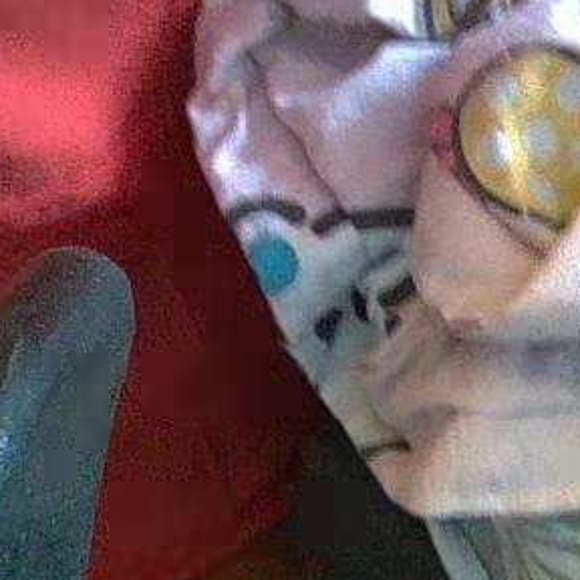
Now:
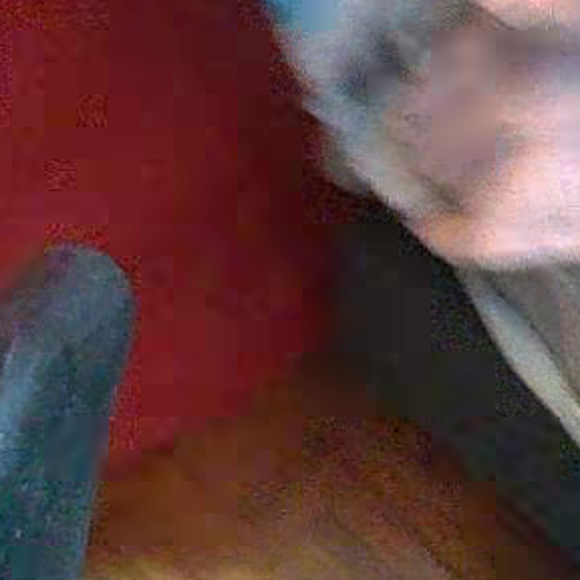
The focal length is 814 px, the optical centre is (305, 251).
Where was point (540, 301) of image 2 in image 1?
[482, 533]
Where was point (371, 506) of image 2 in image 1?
out of view
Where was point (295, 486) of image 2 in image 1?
out of view
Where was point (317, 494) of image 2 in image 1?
out of view
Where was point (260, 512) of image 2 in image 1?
out of view
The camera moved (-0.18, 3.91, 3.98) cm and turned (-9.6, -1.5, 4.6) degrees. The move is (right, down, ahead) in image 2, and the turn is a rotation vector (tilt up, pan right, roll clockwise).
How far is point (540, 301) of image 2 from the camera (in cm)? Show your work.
Same point in image 1: (482, 533)
Lens distortion: small
Corrected for the turn = (482, 533) rotated by (9.6, 1.5, -4.6) degrees = (513, 374)
Parallax in y = 374 - 301 = 73 px
Pixels from centre = 374 - 251 = 123 px
Depth = (focal length * move down - pixels from centre * move ahead) / parallax = (814 * 3.91 - 123 * 3.98) / 73 = (3182.74 - 489.54) / 73 = 2693.2 / 73 = 36.9 cm
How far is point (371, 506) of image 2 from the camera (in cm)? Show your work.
Same point in image 1: out of view, so can't triangulate
Depth: about 61.2 cm
